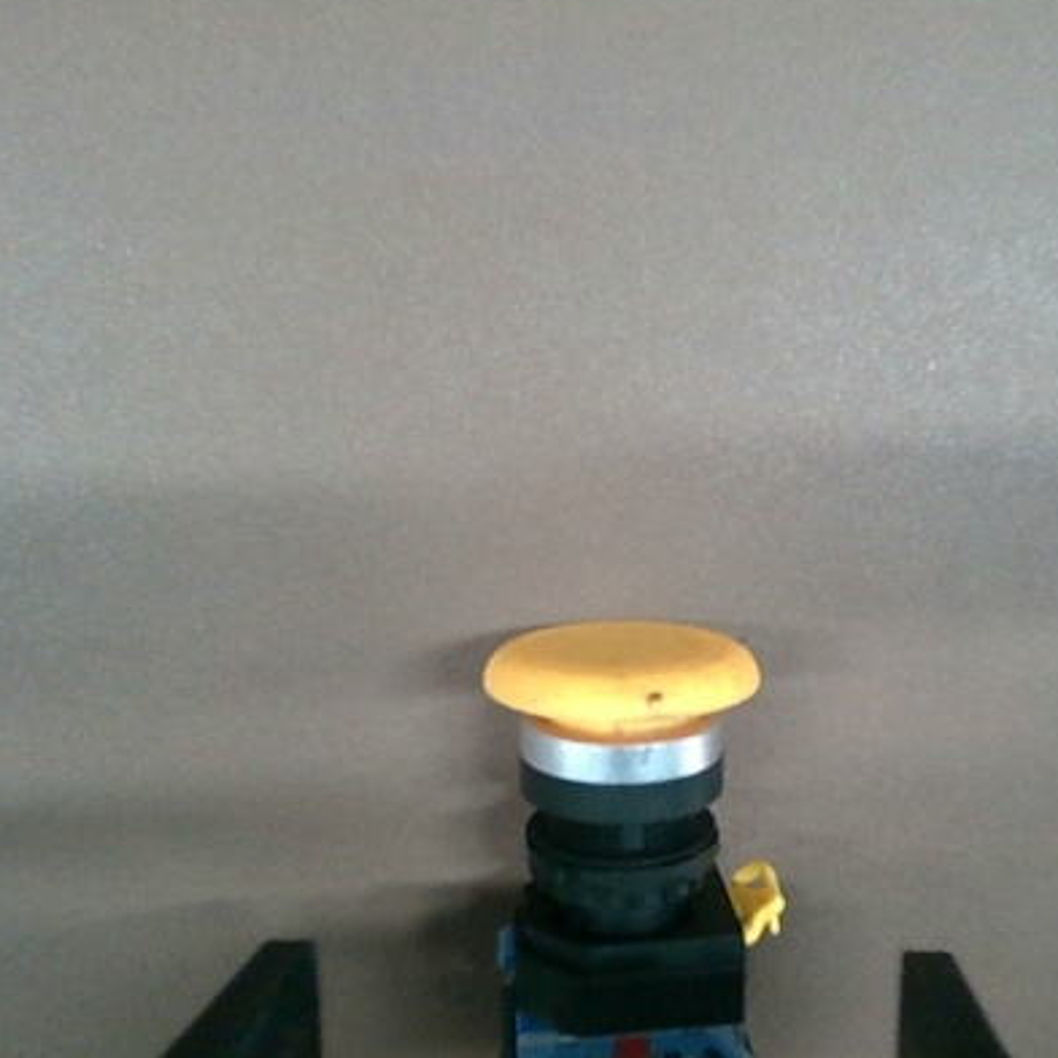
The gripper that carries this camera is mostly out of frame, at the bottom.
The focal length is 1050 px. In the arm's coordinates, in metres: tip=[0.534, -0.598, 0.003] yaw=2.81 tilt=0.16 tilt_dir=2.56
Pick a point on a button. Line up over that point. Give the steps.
Button: at (624, 878)
Spot straight below the gripper: (609, 1014)
Offset right in the image ≈ 0.001 m
Offset up in the image ≈ 0.029 m
Image right, in the arm's axes = (cos(yaw), sin(yaw)) = (cos(2.81), sin(2.81)) = (-0.946, 0.326)
Image up, in the arm's axes = (-sin(yaw), cos(yaw)) = (-0.326, -0.946)
Move = offset right × image right + offset up × image up = 0.001 × (-0.946, 0.326) + 0.029 × (-0.326, -0.946) = (-0.010, -0.027) m
Target = tip + move = (0.534, -0.598) + (-0.010, -0.027) = (0.524, -0.625) m
Distance to move = √((-0.010)² + (-0.027)²) = 0.029 m
Lined up before the move (within 0.02 m)? 0.029 ≥ 0.02, so no
